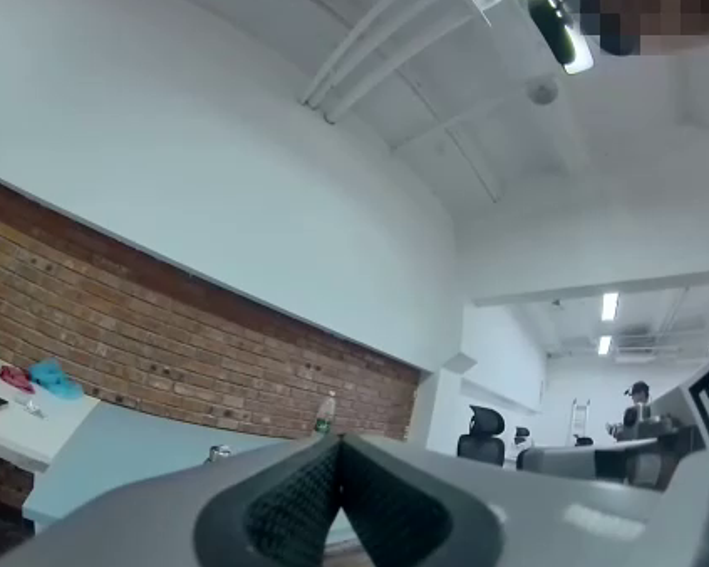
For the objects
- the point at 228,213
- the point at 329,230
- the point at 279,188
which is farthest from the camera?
the point at 329,230

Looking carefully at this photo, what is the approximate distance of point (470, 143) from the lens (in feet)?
6.507

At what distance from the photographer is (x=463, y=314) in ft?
6.567

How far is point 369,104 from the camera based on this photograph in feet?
5.722

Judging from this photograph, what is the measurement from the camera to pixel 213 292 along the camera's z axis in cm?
108.8

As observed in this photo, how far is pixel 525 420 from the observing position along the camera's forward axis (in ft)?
13.127

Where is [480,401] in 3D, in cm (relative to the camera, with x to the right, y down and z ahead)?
(154.4, 138.8, 270.4)

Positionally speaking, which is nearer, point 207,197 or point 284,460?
point 284,460

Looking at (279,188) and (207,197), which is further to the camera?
(279,188)

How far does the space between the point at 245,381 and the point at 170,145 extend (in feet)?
3.827

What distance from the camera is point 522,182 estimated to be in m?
2.194

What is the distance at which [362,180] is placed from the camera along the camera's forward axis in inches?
67.80

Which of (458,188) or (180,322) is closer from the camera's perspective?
(180,322)

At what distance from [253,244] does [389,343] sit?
3.393 ft

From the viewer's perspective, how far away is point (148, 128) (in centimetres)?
86.6

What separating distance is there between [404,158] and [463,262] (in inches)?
42.11

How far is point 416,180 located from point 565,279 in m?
1.446

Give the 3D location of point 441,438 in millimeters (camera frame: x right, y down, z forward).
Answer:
(730, 1240, 1783)

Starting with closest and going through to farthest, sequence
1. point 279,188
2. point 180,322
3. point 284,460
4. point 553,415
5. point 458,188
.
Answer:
point 284,460
point 180,322
point 279,188
point 458,188
point 553,415

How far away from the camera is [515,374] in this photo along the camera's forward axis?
3.344 meters

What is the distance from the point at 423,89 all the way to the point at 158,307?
2114mm

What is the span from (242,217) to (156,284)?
19.21 inches

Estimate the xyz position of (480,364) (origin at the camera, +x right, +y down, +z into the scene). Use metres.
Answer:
(1.359, 0.841, 2.491)
